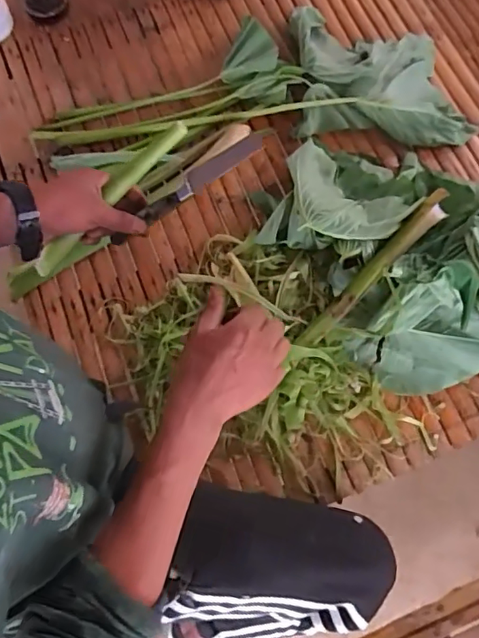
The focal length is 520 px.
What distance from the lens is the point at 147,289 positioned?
2.659 feet

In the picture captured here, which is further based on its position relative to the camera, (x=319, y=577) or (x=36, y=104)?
(x=36, y=104)

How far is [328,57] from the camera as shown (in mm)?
926

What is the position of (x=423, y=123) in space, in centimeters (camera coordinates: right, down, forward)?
(31.5, -33.5, 88.1)

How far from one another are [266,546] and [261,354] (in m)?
0.241

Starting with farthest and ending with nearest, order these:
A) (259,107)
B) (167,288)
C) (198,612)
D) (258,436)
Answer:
(259,107) > (167,288) > (258,436) > (198,612)

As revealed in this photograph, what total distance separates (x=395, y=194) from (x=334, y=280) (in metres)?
0.163

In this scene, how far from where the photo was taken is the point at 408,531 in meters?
1.472

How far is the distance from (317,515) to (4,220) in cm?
50.7

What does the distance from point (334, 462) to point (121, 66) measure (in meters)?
0.776

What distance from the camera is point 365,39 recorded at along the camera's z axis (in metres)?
0.976

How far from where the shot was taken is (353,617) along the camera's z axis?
642 millimetres

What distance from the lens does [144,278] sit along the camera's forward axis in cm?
81.8

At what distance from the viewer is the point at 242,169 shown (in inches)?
34.63

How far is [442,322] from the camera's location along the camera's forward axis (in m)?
0.774

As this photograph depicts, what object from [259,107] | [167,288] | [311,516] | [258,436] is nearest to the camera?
[311,516]

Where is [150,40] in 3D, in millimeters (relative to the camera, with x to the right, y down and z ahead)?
(-165, -518, 951)

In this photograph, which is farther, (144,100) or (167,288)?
(144,100)

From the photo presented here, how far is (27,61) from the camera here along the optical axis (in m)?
0.934

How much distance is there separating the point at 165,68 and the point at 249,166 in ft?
0.820

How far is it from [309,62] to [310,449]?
0.662 m

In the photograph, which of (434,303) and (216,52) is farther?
(216,52)

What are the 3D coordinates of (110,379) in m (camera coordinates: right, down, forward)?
(-0.189, 0.089, 0.757)
